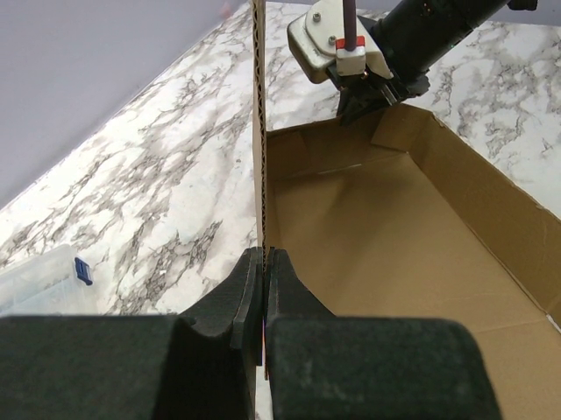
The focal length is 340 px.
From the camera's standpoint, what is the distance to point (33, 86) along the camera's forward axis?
0.503 m

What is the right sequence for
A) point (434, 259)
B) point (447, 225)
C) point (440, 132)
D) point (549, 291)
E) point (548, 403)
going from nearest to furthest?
point (548, 403), point (549, 291), point (434, 259), point (447, 225), point (440, 132)

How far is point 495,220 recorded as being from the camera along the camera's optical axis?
32.5cm

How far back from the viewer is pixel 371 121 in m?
0.411

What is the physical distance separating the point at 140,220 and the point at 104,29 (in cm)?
35.1

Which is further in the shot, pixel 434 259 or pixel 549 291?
pixel 434 259

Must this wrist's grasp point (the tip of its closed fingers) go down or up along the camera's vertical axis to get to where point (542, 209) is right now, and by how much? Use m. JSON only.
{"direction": "up", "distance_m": 0.023}

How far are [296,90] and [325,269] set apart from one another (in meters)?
0.349

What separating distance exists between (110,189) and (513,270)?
1.655 feet

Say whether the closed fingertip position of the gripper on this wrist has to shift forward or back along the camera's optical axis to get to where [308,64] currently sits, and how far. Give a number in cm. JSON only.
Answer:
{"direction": "forward", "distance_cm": 8.7}

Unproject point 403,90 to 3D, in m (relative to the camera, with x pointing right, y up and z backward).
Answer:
(0.096, 0.099, -0.272)

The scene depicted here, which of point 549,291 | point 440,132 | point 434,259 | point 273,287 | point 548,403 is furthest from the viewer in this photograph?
point 440,132

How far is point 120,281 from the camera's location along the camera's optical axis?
400 mm

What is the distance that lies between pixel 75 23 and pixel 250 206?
1.336ft

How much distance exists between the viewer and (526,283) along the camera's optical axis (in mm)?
290

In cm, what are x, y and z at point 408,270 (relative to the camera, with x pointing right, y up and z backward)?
(11.6, -5.3, -31.8)

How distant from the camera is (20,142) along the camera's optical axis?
0.511 meters

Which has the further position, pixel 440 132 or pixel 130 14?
pixel 130 14

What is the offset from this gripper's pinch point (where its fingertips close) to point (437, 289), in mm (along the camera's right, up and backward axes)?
(143, -48, -153)

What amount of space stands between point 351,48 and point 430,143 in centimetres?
24.8

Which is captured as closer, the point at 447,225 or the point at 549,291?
the point at 549,291

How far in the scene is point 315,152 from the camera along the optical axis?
0.420 meters

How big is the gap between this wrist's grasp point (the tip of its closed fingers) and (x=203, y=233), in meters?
0.288

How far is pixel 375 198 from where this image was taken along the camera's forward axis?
39.1 centimetres

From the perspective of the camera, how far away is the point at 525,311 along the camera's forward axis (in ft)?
0.918

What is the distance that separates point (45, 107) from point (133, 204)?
228 mm

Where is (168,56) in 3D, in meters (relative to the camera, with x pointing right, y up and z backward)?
(-0.231, 0.318, -0.686)
